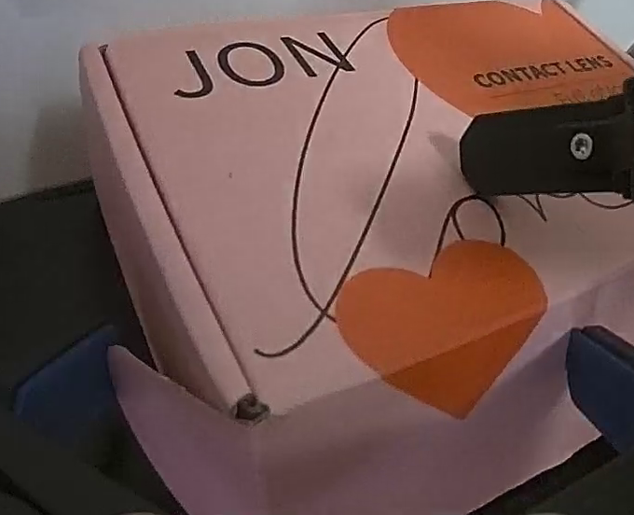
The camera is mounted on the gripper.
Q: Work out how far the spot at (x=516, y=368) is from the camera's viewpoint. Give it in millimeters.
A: 136 millimeters from the camera.
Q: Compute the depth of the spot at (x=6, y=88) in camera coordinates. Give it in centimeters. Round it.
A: I'd say 20 centimeters.
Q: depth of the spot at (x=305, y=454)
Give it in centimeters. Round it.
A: The depth is 12 centimeters.
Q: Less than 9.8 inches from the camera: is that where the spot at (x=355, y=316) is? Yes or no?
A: yes
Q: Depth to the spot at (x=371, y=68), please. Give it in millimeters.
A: Its depth is about 178 millimeters.
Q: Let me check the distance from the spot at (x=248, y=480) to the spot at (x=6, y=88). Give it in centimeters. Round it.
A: Somewhere around 15 centimeters.
